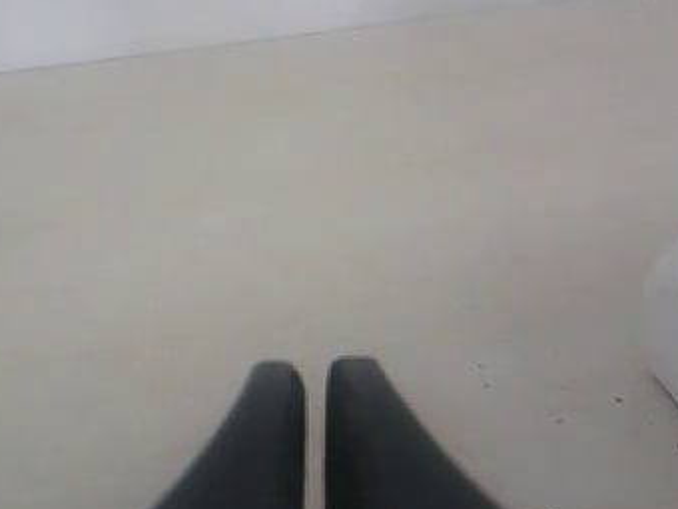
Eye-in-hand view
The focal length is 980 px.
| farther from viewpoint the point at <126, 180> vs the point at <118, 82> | The point at <118, 82> |
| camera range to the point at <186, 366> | 0.441 m |
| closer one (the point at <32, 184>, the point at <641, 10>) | The point at <32, 184> |
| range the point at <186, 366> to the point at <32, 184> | 0.209 m |
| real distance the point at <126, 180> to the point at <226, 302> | 0.146 m |
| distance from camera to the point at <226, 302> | 0.479 m |
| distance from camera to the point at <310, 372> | 0.111 m |
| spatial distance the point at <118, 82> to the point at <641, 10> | 0.401 m |
